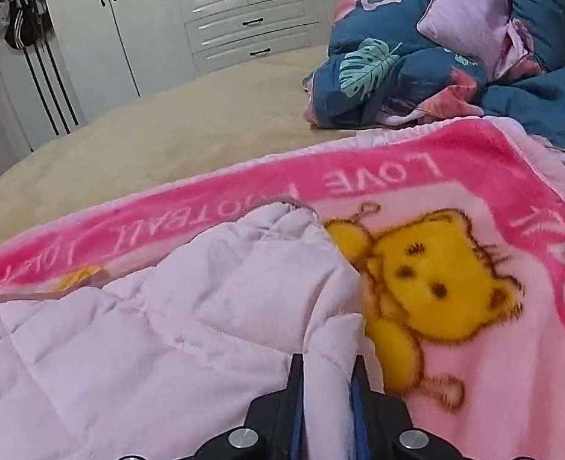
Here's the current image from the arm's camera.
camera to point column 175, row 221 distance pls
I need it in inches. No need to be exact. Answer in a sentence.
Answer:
The range from the camera to point column 175, row 221 is 16 inches.
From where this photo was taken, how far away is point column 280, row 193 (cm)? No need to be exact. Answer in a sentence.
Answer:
Point column 280, row 193 is at a depth of 40 centimetres.
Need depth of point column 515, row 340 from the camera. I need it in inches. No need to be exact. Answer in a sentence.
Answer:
Point column 515, row 340 appears at a camera distance of 7 inches.
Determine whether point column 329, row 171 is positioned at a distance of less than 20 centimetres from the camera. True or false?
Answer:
False
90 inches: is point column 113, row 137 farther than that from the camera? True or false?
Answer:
False
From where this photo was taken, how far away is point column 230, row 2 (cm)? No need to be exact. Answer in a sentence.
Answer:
From the viewpoint of this photo, point column 230, row 2 is 193 centimetres away.
